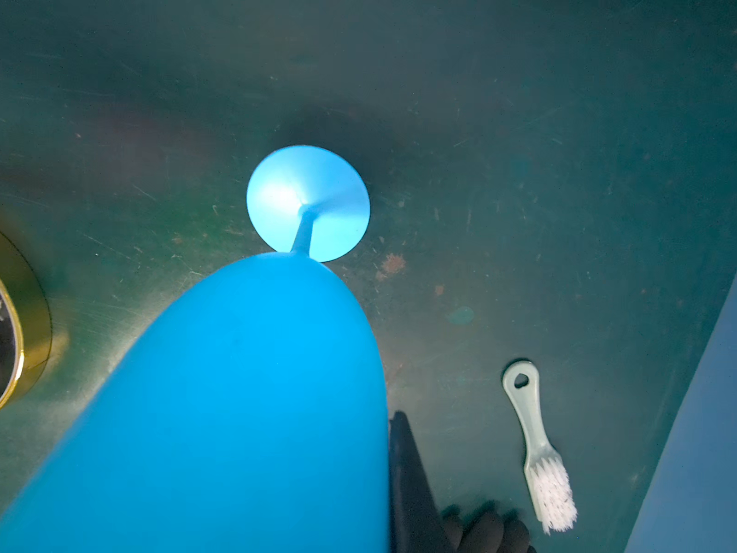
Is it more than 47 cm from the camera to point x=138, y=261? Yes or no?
no
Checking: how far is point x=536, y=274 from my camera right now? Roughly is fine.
Approximately 24 cm.
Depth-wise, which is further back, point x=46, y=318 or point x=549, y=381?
It would be point x=549, y=381.
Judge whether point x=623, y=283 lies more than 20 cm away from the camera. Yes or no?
yes
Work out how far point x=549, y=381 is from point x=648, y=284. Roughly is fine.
They're about 11 cm apart.
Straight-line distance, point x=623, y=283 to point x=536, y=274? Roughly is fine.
Close to 8 cm.
